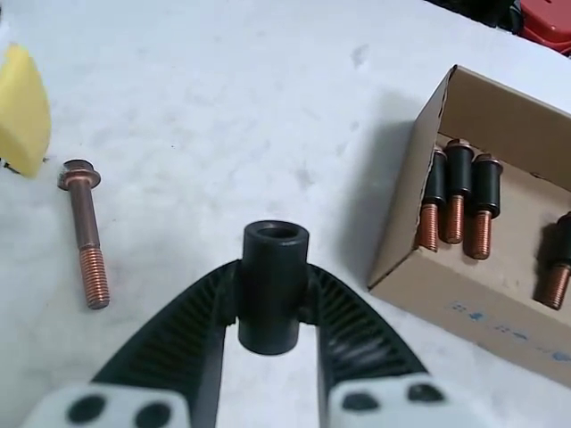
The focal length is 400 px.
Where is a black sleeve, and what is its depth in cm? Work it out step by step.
Pixel: (269, 262)
Opposite edges: (236, 288), (316, 288)
Span in the image = 316 - 236 = 80 px
Real span ≈ 2.4 cm
Distance = focal length * real span / span in the image = 400 * 2.4 / 80 = 12.0 cm
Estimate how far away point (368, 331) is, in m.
0.099
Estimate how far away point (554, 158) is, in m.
0.246
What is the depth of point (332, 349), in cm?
9.3
